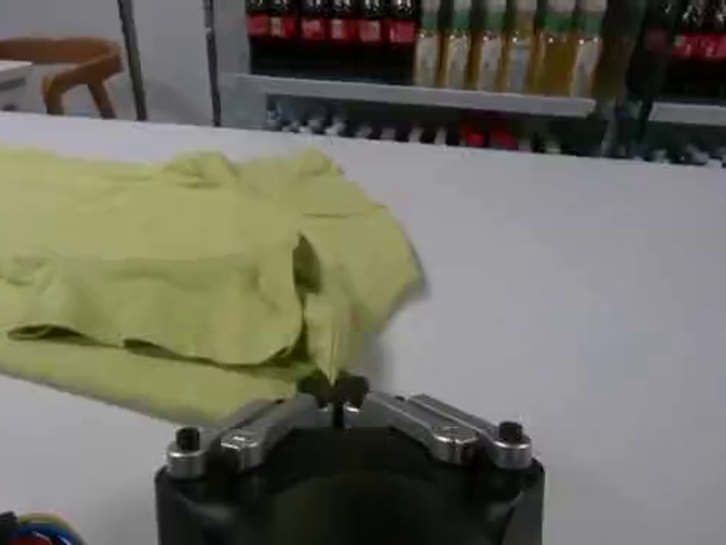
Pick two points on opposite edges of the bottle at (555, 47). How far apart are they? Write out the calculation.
Physical span ≈ 8.3 cm
Opposite edges: (537, 45), (574, 49)
Apparent span = √((574 − 537)² + (49 − 45)²) = 37 px
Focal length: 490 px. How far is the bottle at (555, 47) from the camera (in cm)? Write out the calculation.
Distance = focal length × physical span ÷ apparent span = 490 × 8.3 ÷ 37 = 109.9 cm
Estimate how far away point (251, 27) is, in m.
1.245
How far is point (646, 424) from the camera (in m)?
0.224
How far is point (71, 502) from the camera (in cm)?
18.3
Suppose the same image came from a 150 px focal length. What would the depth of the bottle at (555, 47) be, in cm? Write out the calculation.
Distance = focal length × physical span ÷ apparent span = 150 × 8.3 ÷ 37 = 33.6 cm
